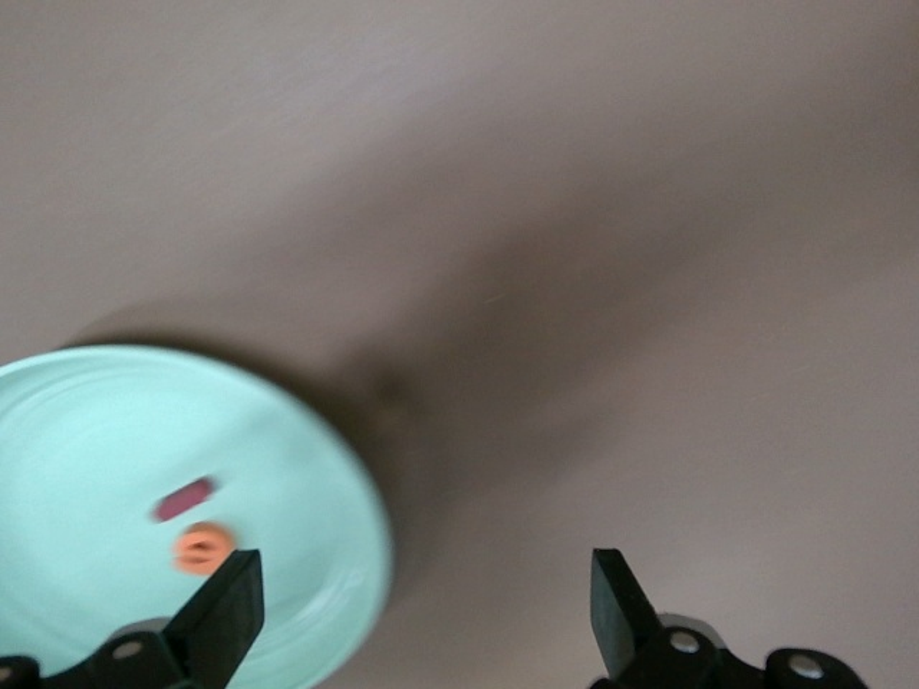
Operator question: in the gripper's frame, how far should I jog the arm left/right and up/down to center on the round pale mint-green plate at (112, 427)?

Left by 13.5 cm, up by 2.5 cm.

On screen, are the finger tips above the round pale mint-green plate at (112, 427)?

No.

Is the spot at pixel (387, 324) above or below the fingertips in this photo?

Above.

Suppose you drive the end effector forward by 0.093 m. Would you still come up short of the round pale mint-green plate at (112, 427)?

No.

